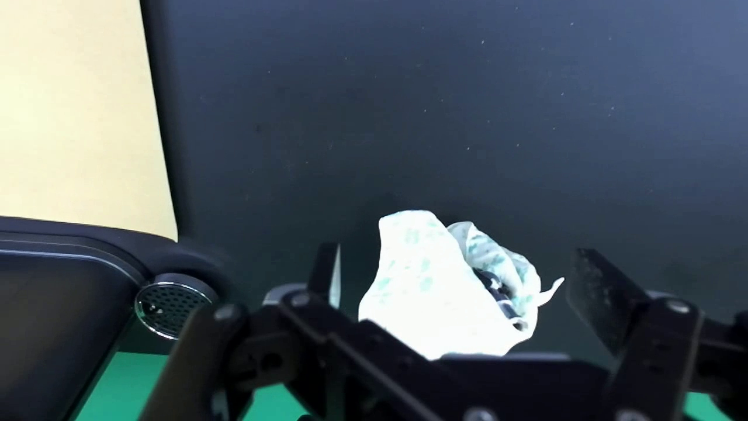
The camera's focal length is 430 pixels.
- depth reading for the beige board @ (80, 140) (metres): 0.387
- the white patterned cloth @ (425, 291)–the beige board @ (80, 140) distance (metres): 0.339
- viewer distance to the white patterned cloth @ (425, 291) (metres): 0.278
